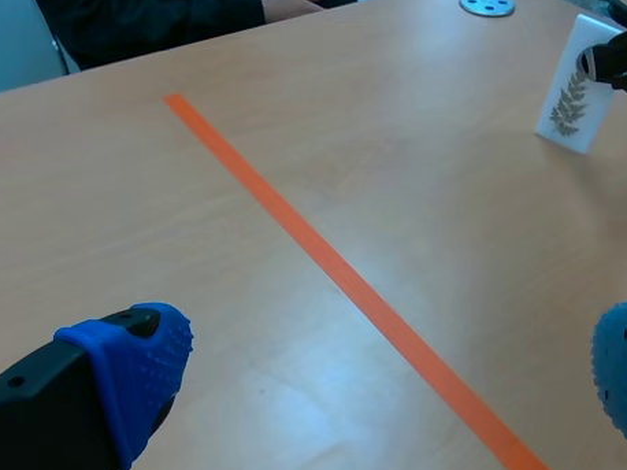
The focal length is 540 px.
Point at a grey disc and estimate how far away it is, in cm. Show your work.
Position in the image: (492, 4)
Edge pixels: (460, 1), (513, 7)
Span in pixels = sqrt((513 - 460)^2 + (7 - 1)^2) = 53 px
Actual span: about 7.2 cm
Distance = focal length * actual span / span in pixels = 540 * 7.2 / 53 = 73.4 cm
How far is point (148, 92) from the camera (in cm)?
54.9
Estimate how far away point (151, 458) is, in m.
0.308
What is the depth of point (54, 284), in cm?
38.5
